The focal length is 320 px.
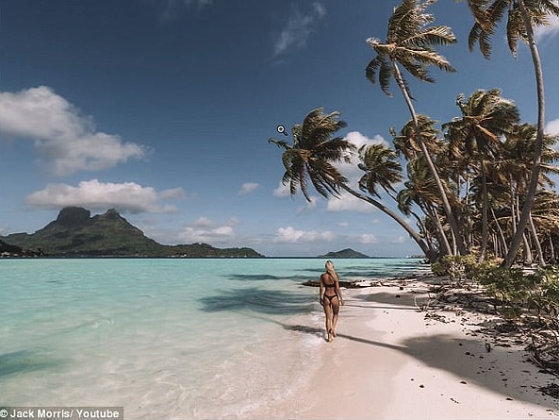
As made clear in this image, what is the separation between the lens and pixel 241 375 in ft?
19.9

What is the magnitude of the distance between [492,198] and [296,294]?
2522 centimetres

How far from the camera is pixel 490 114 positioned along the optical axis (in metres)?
17.9

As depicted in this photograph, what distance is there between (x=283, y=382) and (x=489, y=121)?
18685mm

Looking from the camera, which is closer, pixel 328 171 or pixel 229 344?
pixel 229 344

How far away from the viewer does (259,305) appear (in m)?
14.1

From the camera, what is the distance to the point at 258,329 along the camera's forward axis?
959 centimetres

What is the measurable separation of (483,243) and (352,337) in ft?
44.1

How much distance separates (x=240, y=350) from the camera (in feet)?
24.9

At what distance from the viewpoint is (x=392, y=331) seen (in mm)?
8215

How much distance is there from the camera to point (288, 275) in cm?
3469

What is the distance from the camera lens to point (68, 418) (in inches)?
190

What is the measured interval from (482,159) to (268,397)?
18650mm

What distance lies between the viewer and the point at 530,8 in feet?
38.1

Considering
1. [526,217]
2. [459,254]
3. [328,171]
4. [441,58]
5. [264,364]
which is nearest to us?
[264,364]

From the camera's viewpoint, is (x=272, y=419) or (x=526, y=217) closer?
(x=272, y=419)

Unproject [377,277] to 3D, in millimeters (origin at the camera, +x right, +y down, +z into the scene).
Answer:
(8342, 5788, 27505)

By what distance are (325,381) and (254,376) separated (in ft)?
4.53

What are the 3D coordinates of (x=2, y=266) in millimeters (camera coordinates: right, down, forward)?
(-46555, 9519, 53974)

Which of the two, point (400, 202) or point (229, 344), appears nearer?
point (229, 344)

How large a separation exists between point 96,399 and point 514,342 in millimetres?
7726

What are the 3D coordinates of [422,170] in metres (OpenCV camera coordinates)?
(9.05, -2.49, 20.43)

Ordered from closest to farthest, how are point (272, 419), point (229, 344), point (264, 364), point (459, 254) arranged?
1. point (272, 419)
2. point (264, 364)
3. point (229, 344)
4. point (459, 254)
